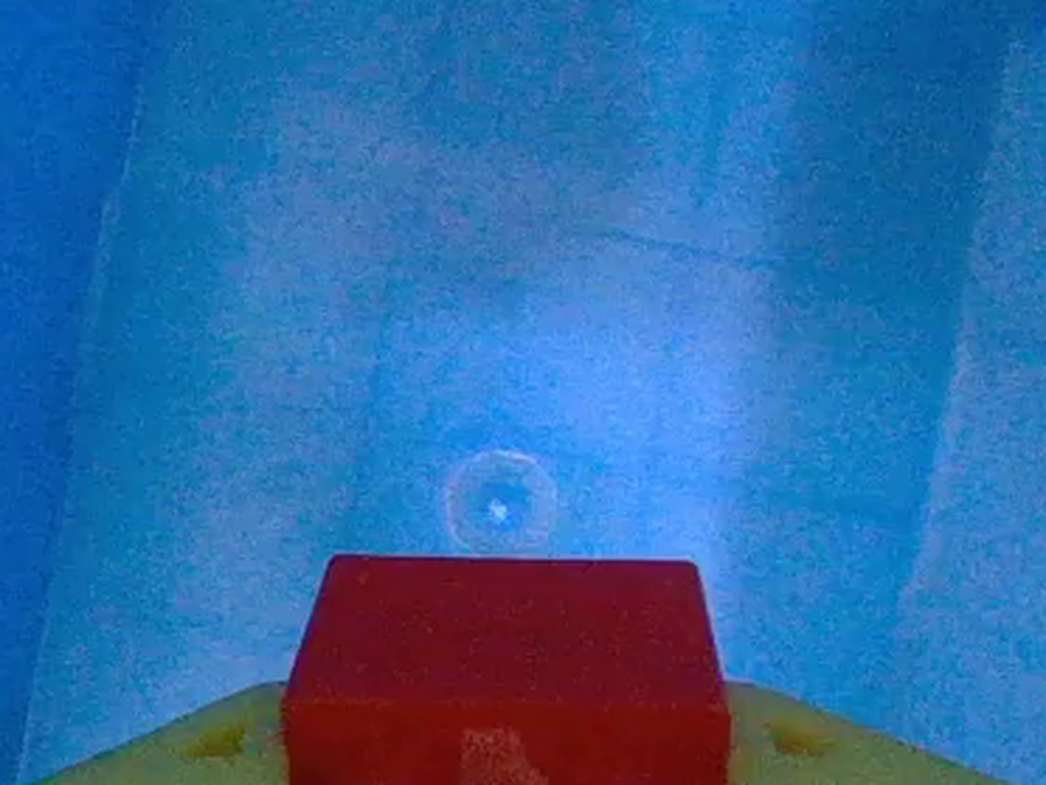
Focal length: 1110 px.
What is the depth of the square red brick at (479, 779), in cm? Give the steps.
True size: about 3.0 cm
Opposite edges: (291, 779), (726, 779)
Size in pixels = 726 - 291 = 435 px
Distance = focal length * true size / size in pixels = 1110 * 3.0 / 435 = 7.7 cm
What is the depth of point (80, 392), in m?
0.158
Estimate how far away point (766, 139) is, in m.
0.162
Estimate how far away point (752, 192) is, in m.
0.162
